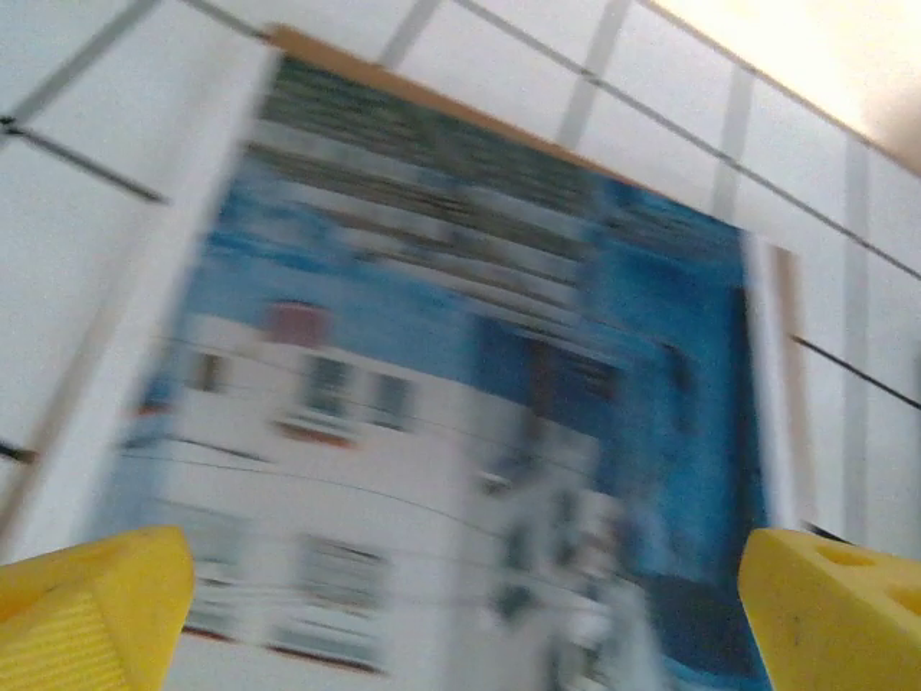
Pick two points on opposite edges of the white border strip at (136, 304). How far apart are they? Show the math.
True span ~ 2.0 cm
Edge pixels: (112, 294), (167, 318)
Span in the image = sqrt((167 - 112)**2 + (318 - 294)**2) = 60 px
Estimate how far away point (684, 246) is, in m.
0.302
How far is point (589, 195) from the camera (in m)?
0.292
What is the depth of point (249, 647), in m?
0.173
